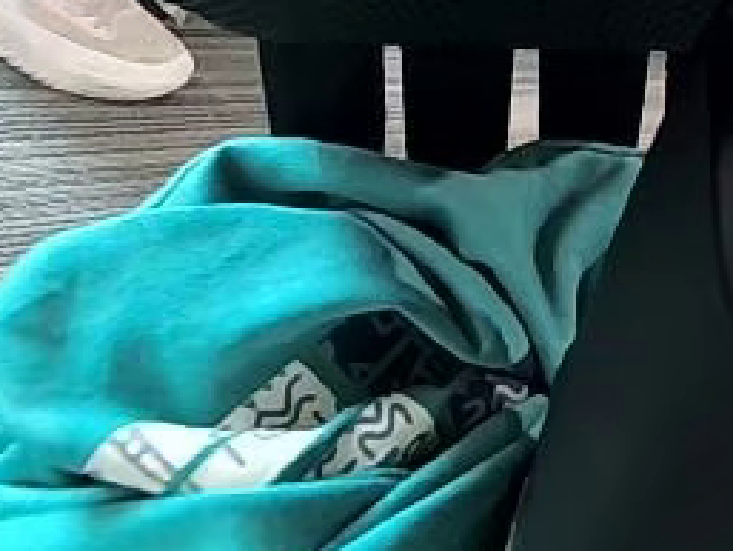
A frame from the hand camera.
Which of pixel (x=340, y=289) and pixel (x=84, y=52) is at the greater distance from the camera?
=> pixel (x=84, y=52)
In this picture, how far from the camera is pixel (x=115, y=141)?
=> approx. 0.764 metres
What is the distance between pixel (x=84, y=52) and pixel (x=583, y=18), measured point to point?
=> approx. 0.740 metres
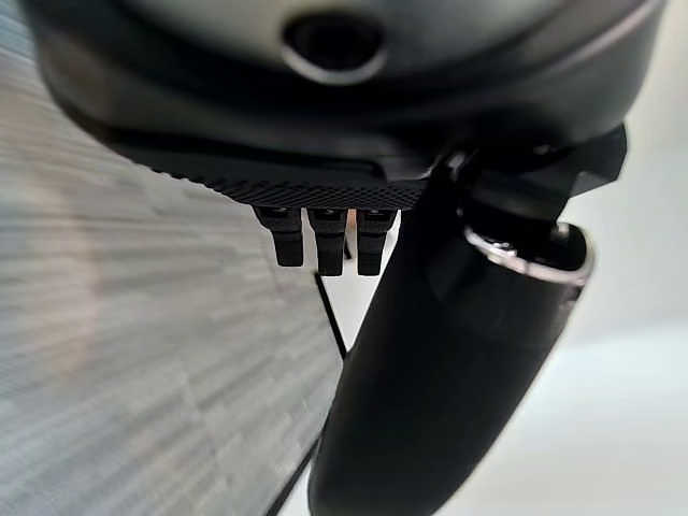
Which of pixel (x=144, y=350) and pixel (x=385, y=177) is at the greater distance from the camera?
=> pixel (x=144, y=350)
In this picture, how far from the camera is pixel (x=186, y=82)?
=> approx. 0.049 metres
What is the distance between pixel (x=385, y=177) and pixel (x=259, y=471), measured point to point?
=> approx. 1.085 metres
